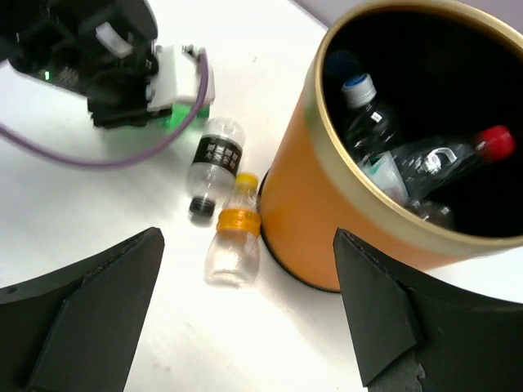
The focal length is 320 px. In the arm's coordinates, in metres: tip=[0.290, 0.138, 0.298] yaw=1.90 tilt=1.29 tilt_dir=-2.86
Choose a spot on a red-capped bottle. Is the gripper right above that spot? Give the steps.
Red-capped bottle: pixel (417, 167)
Spot straight below the gripper: (224, 299)
Gap right in the image ~ 0.177 m
Gap up in the image ~ 0.111 m
Image right, in the arm's axes = (cos(yaw), sin(yaw)) = (cos(1.90), sin(1.90)) = (-0.323, 0.946)
Image up, in the arm's axes = (-sin(yaw), cos(yaw)) = (-0.946, -0.323)
Move = gap right * image right + gap up * image up = 0.177 * (-0.323, 0.946) + 0.111 * (-0.946, -0.323) = (-0.162, 0.132) m
Goal = tip + move = (0.290, 0.138) + (-0.162, 0.132) = (0.128, 0.270) m
Length of the move = sqrt((-0.162)**2 + 0.132**2) = 0.209 m
Lined up (within 0.02 m)? 0.209 >= 0.02, so no
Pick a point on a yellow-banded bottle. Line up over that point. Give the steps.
Yellow-banded bottle: pixel (233, 255)
Spot straight below the gripper: (224, 299)
Gap right in the image ~ 0.006 m
Gap up in the image ~ 0.046 m
Image right, in the arm's axes = (cos(yaw), sin(yaw)) = (cos(1.90), sin(1.90)) = (-0.323, 0.946)
Image up, in the arm's axes = (-sin(yaw), cos(yaw)) = (-0.946, -0.323)
Move = gap right * image right + gap up * image up = 0.006 * (-0.323, 0.946) + 0.046 * (-0.946, -0.323) = (-0.045, -0.009) m
Goal = tip + move = (0.290, 0.138) + (-0.045, -0.009) = (0.245, 0.129) m
Length of the move = sqrt((-0.045)**2 + (-0.009)**2) = 0.046 m
Lined up to begin with (within 0.02 m)? 0.046 >= 0.02, so no
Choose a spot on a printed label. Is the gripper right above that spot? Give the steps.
Printed label: pixel (216, 151)
Spot straight below the gripper: (224, 299)
Gap right in the image ~ -0.021 m
Gap up in the image ~ 0.179 m
Image right, in the arm's axes = (cos(yaw), sin(yaw)) = (cos(1.90), sin(1.90)) = (-0.323, 0.946)
Image up, in the arm's axes = (-sin(yaw), cos(yaw)) = (-0.946, -0.323)
Move = gap right * image right + gap up * image up = -0.021 * (-0.323, 0.946) + 0.179 * (-0.946, -0.323) = (-0.163, -0.078) m
Goal = tip + move = (0.290, 0.138) + (-0.163, -0.078) = (0.127, 0.060) m
Length of the move = sqrt((-0.163)**2 + (-0.078)**2) = 0.181 m
Lined up (within 0.02 m)? 0.181 >= 0.02, so no
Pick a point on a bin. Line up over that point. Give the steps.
Bin: pixel (444, 61)
Spot straight below the gripper: (224, 299)
Gap right in the image ~ 0.198 m
Gap up in the image ~ 0.207 m
Image right, in the arm's axes = (cos(yaw), sin(yaw)) = (cos(1.90), sin(1.90)) = (-0.323, 0.946)
Image up, in the arm's axes = (-sin(yaw), cos(yaw)) = (-0.946, -0.323)
Move = gap right * image right + gap up * image up = 0.198 * (-0.323, 0.946) + 0.207 * (-0.946, -0.323) = (-0.260, 0.120) m
Goal = tip + move = (0.290, 0.138) + (-0.260, 0.120) = (0.030, 0.258) m
Length of the move = sqrt((-0.260)**2 + 0.120**2) = 0.286 m
Lined up to begin with (within 0.02 m)? 0.286 >= 0.02, so no
